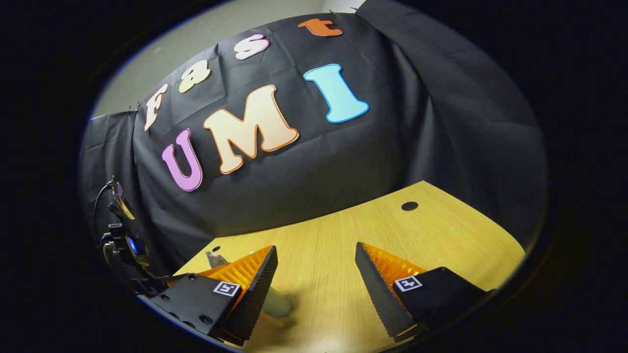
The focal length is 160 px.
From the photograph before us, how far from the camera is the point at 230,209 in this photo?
2.004ft

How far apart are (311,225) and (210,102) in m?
0.729

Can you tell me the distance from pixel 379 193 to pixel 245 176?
0.505 m

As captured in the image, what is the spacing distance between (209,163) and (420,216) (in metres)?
0.767

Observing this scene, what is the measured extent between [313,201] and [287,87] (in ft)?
1.635

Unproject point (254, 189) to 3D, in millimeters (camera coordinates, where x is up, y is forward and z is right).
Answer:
(-36, 578, -229)

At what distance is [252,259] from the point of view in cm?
10.8

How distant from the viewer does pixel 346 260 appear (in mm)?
276

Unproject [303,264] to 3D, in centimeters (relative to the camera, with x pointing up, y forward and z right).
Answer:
(-21.7, 31.2, -2.5)

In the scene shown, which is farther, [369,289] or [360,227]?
[360,227]

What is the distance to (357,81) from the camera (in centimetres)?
45.5

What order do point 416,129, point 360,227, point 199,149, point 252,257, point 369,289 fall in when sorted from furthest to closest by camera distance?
point 199,149 > point 416,129 > point 360,227 > point 252,257 > point 369,289

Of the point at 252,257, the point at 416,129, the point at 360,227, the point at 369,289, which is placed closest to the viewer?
the point at 369,289

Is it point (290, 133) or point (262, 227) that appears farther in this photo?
point (262, 227)

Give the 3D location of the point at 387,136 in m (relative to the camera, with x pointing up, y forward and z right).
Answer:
(0.176, 0.486, 0.255)

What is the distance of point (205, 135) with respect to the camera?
0.537m

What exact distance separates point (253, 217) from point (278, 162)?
286mm

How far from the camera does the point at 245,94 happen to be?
1.646 feet

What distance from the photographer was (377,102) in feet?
1.528

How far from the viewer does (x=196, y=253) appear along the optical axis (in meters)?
0.638

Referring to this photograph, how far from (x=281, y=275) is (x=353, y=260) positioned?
16.7 cm

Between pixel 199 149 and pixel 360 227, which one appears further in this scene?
pixel 199 149

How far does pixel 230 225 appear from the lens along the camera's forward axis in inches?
24.87
